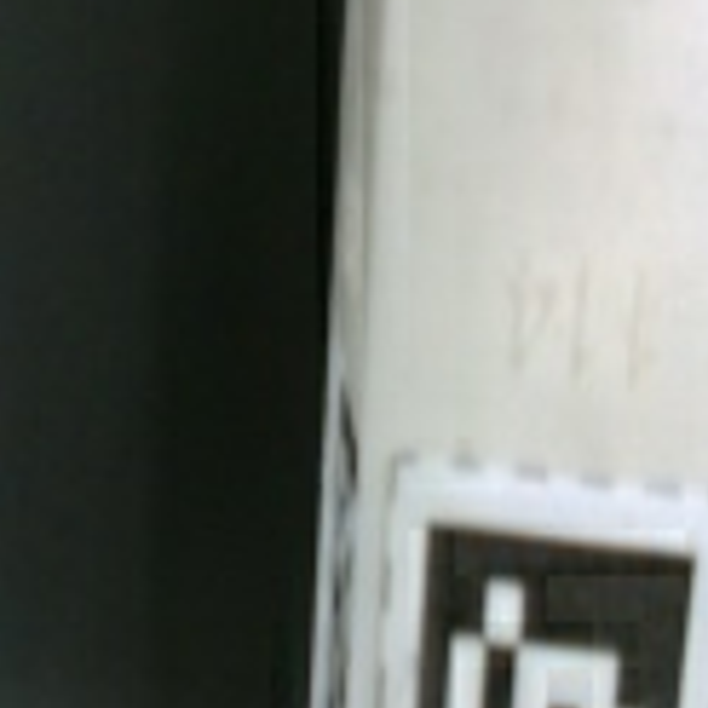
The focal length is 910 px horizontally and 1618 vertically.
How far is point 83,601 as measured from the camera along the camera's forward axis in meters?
0.12

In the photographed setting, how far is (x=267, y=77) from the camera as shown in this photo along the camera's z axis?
11.2cm

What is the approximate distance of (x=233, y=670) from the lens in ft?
0.40

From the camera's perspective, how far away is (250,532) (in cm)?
11.9

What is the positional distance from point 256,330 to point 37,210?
0.03 metres

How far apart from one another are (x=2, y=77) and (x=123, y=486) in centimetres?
3.3

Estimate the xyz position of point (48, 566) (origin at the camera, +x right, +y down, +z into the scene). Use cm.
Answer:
(-4.0, 1.6, 11.7)

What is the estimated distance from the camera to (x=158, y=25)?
4.35 inches

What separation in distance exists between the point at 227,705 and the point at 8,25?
0.06 m

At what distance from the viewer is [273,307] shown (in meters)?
0.12

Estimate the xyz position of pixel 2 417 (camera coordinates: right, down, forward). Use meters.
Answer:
(-0.045, 0.005, 0.115)

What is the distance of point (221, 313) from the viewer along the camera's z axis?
11.5 centimetres

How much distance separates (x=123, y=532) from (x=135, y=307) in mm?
17

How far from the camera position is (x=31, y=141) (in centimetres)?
11.1

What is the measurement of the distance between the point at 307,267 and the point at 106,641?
0.128 ft

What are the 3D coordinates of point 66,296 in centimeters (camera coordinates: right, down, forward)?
(-3.7, -0.4, 11.3)

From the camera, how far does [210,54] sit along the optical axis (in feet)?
0.36
